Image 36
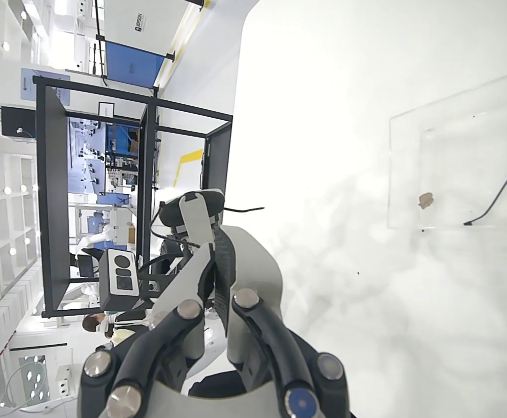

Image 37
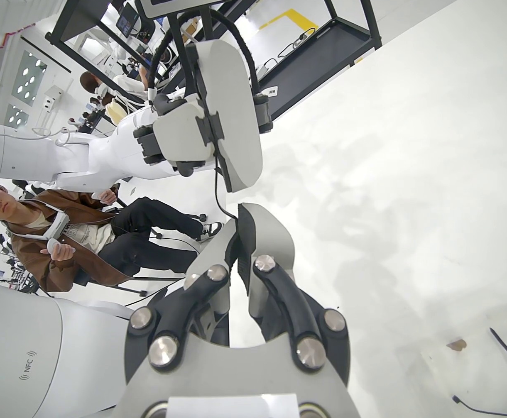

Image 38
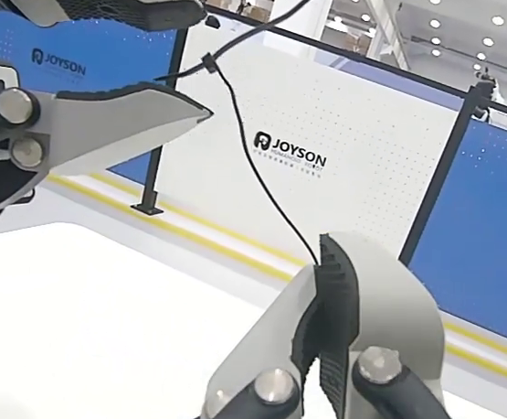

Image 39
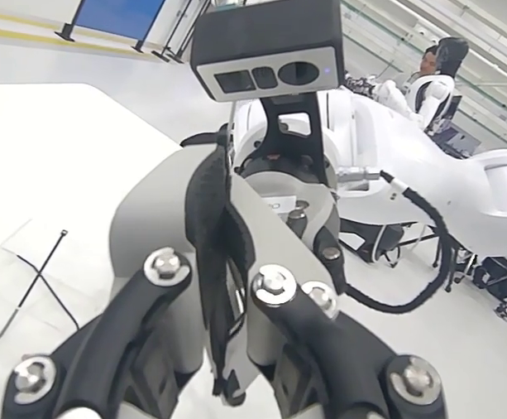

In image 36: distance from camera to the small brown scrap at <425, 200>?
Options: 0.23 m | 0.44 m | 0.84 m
0.23 m
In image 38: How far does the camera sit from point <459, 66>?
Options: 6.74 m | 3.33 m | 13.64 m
6.74 m
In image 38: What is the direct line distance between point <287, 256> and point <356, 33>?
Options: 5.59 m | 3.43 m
5.59 m
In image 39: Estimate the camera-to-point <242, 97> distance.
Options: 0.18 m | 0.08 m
0.18 m
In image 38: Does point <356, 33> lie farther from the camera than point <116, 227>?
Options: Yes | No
Yes
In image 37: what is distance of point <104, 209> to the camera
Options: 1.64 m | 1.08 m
1.08 m
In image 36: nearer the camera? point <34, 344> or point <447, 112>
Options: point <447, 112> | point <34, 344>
point <447, 112>
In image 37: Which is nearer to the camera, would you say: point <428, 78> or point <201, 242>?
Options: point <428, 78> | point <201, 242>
point <428, 78>
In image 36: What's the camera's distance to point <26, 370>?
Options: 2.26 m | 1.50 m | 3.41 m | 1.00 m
3.41 m
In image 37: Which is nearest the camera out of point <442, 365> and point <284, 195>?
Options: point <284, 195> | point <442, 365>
point <442, 365>
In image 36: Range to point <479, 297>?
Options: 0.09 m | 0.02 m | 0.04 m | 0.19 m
0.19 m
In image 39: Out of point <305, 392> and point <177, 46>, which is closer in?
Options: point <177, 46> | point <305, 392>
point <305, 392>
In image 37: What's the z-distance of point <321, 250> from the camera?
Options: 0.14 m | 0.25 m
0.25 m
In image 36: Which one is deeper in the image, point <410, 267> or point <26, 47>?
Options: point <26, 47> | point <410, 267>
point <26, 47>
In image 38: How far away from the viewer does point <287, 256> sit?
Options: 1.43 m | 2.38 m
2.38 m
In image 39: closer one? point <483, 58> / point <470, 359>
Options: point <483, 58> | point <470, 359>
point <470, 359>
